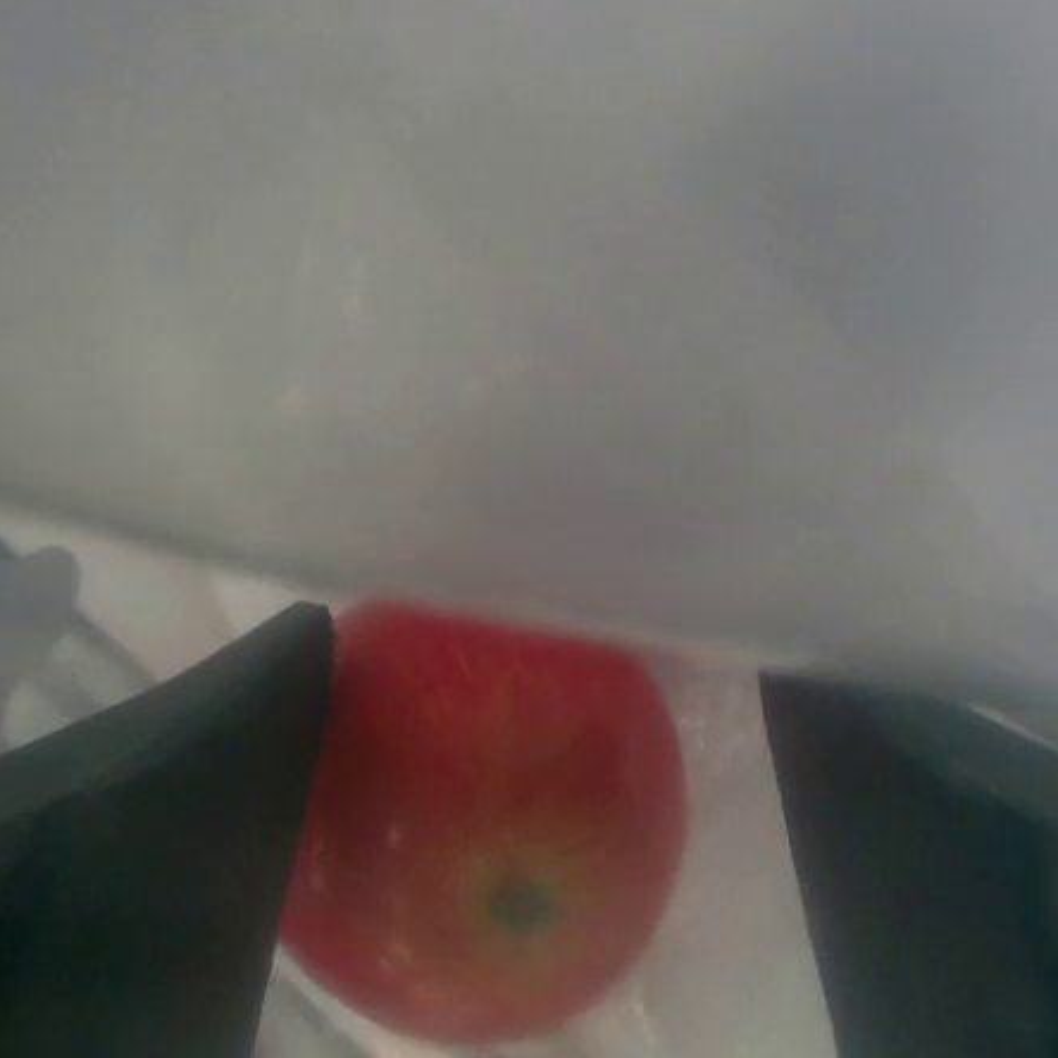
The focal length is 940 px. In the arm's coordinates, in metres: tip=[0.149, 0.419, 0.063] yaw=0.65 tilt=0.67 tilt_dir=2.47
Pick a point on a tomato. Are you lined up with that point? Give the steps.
Tomato: at (489, 854)
Going straight down, the gripper lands at: (543, 620)
Error right in the image ≈ -0.002 m
Error up in the image ≈ -0.024 m
Image right, in the arm's axes = (cos(yaw), sin(yaw)) = (cos(0.65), sin(0.65)) = (0.796, 0.605)
Image up, in the arm's axes = (-sin(yaw), cos(yaw)) = (-0.605, 0.796)
Move = error right × image right + error up × image up = -0.002 × (0.796, 0.605) + (-0.024) × (-0.605, 0.796) = (0.013, -0.020) m
Target = tip + move = (0.149, 0.419) + (0.013, -0.020) = (0.162, 0.399) m
Distance to move = √(0.013² + (-0.020)²) = 0.024 m
Lined up (within 0.02 m)? 0.024 ≥ 0.02, so no
